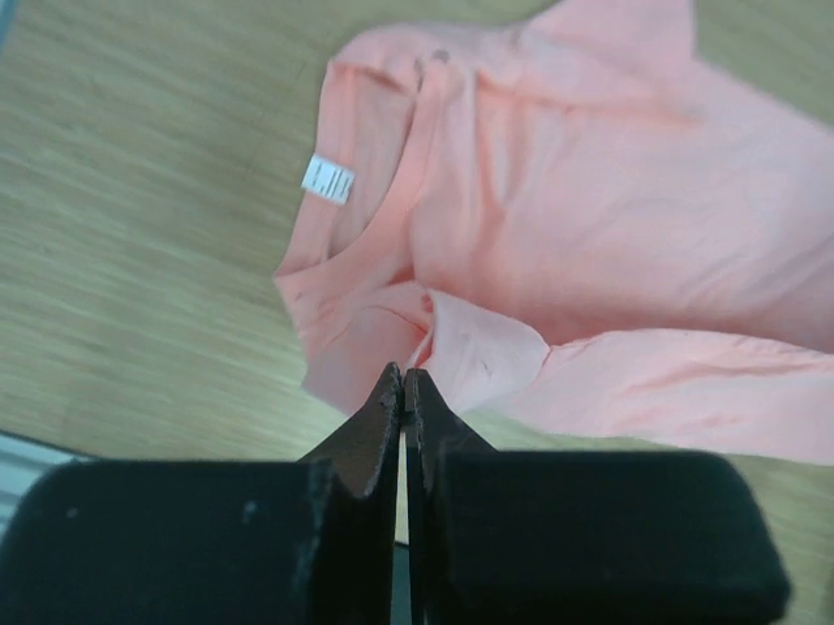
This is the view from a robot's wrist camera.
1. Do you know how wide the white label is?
34 millimetres
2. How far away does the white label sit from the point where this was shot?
376 millimetres
